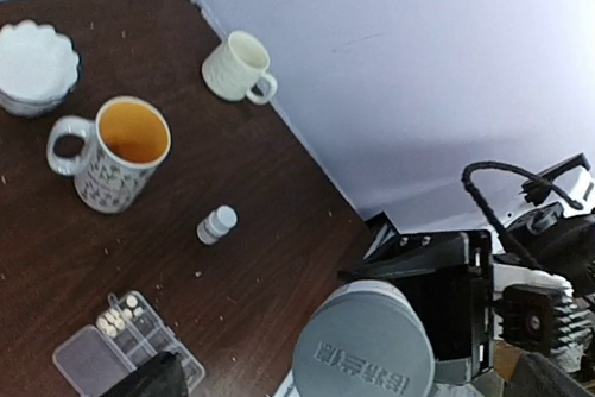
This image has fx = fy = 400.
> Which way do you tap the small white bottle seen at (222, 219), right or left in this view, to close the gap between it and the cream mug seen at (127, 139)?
Left.
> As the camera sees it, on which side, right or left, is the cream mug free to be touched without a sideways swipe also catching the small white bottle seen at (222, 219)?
Left.
